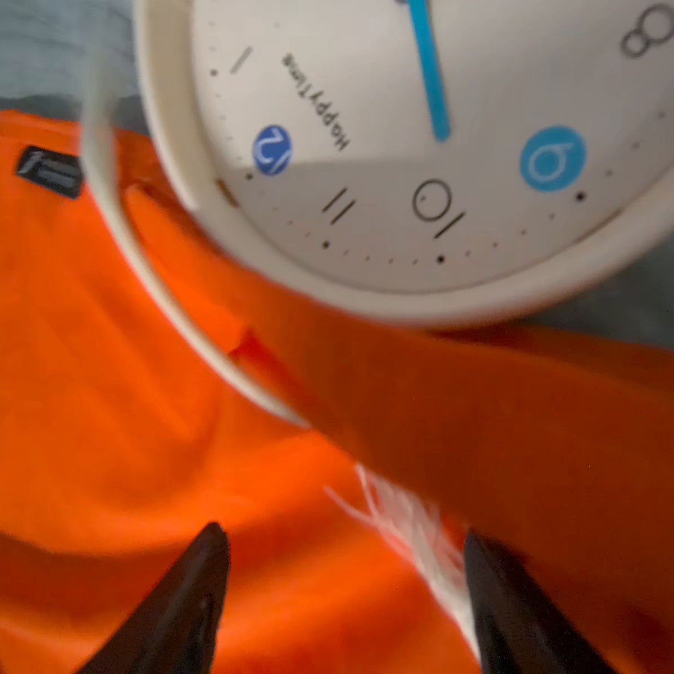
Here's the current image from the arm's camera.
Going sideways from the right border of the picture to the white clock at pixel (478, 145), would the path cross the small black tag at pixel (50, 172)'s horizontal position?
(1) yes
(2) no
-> (2) no
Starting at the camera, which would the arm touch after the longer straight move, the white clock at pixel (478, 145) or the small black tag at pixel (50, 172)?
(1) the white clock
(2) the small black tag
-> (2) the small black tag
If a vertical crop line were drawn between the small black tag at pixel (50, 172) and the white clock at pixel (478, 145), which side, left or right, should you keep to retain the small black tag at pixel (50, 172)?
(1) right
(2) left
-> (2) left
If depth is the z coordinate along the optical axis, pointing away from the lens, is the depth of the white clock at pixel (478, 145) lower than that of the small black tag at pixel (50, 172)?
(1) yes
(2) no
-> (1) yes
